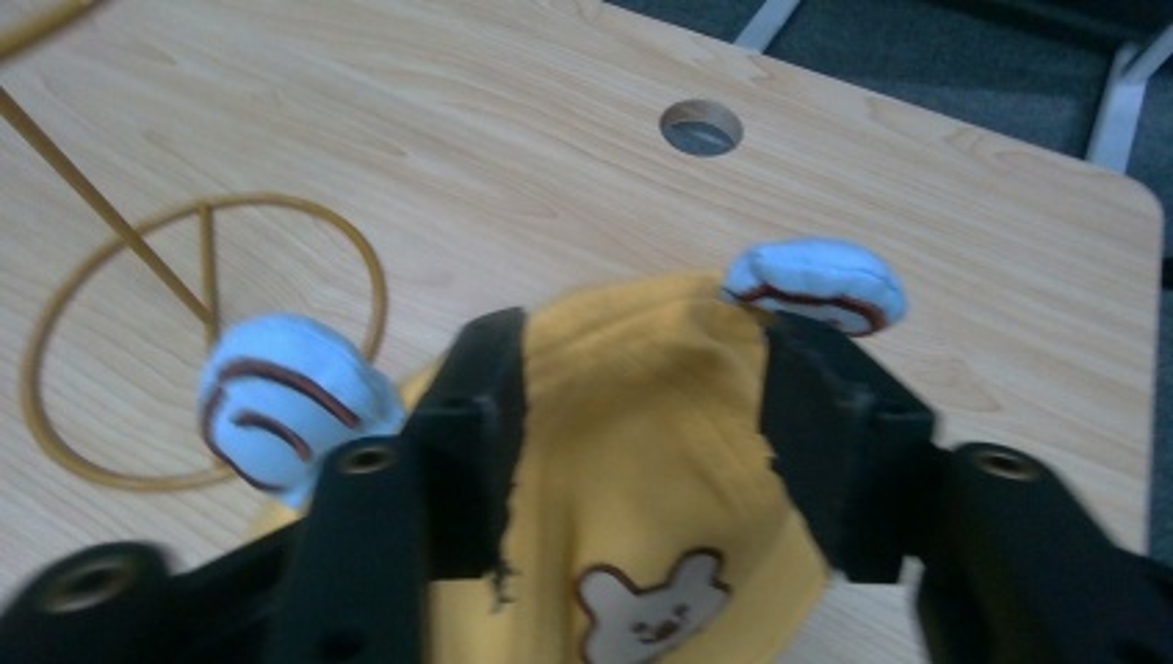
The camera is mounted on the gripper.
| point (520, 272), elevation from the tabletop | 0.0 cm |
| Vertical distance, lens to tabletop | 24.8 cm |
